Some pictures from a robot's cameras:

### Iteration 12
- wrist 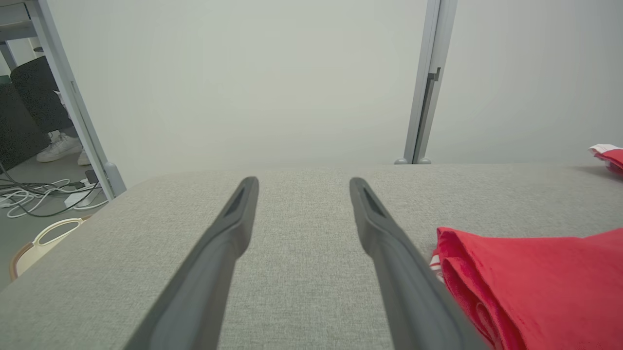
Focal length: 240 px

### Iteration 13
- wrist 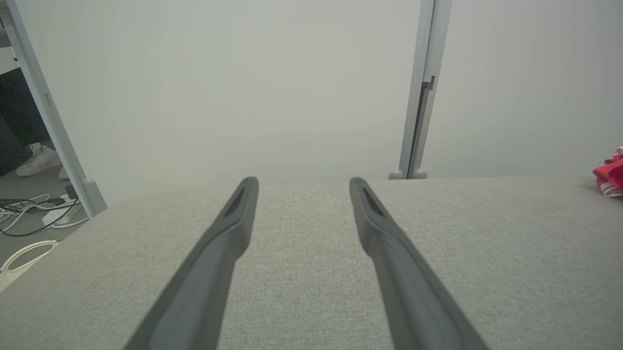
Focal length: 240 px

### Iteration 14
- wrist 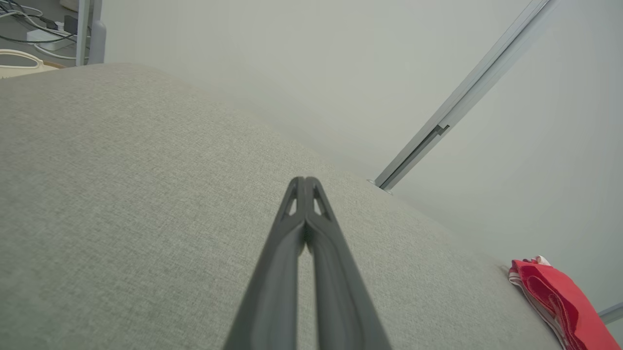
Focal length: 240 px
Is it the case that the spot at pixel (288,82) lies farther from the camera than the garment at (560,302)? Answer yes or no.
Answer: yes
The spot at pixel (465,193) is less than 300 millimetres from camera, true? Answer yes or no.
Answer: no
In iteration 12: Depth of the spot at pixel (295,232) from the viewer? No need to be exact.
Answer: 283 millimetres
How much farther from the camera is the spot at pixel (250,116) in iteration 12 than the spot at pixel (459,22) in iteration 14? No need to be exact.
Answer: 155 millimetres
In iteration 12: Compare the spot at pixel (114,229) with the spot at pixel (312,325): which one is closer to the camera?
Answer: the spot at pixel (312,325)
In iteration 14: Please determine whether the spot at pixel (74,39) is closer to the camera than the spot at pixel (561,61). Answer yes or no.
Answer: no
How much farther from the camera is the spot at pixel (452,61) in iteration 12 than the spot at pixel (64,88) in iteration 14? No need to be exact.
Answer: 351 millimetres
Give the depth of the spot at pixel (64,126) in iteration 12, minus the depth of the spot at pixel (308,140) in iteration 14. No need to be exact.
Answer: 689 millimetres
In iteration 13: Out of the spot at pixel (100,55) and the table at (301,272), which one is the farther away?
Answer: the spot at pixel (100,55)
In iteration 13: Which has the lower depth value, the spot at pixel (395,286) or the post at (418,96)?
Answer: the spot at pixel (395,286)
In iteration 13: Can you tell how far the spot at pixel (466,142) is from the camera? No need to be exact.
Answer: 684 millimetres
